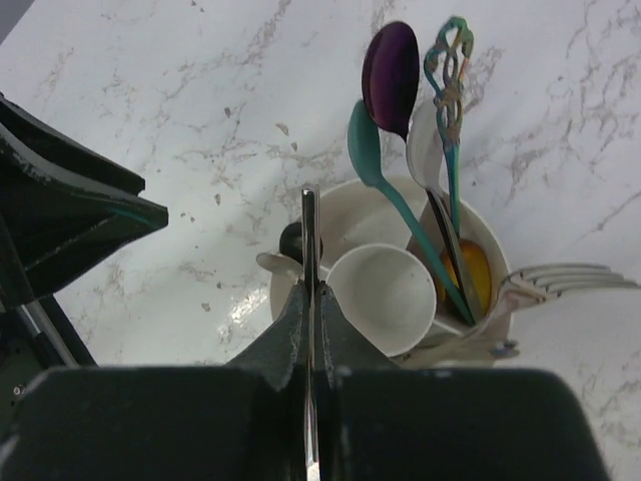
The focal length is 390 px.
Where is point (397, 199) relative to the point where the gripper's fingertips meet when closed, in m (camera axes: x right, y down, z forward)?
(0.044, -0.043, 0.063)

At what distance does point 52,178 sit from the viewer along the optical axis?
15.3cm

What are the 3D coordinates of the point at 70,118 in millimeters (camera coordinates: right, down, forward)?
(-278, -137, 434)

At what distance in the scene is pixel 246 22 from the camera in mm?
381

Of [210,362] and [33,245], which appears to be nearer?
[33,245]

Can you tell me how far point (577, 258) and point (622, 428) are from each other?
126mm

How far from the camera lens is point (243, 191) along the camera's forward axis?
372 mm

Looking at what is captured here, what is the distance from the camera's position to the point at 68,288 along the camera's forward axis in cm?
42.3

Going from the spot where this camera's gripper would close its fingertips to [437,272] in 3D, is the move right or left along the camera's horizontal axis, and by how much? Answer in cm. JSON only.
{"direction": "right", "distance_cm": 7.4}

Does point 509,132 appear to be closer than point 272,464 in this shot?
No

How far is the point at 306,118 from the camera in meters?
0.358

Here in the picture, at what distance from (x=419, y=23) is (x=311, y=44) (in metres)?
0.097

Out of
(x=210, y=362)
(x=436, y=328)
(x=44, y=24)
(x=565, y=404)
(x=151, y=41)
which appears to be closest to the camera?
(x=565, y=404)

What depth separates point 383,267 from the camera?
0.225m

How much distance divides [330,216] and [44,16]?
0.448m

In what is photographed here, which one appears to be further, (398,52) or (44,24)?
(44,24)

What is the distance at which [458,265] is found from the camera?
9.19 inches

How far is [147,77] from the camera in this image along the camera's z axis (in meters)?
0.409

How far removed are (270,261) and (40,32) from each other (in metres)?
0.444

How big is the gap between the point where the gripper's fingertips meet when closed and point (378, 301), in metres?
0.086

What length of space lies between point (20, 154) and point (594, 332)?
36.0cm

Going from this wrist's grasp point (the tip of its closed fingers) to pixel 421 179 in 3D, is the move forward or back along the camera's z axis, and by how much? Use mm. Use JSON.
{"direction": "forward", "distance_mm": 67}

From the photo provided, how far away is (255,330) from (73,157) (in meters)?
0.214

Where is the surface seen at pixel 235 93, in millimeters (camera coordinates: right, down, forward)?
(-80, -144, 380)

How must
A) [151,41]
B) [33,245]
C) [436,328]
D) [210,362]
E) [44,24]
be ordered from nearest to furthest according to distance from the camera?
[33,245] → [436,328] → [210,362] → [151,41] → [44,24]

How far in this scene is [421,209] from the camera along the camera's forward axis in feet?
0.792

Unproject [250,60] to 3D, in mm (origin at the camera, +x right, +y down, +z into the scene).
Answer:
(-65, -175, 377)
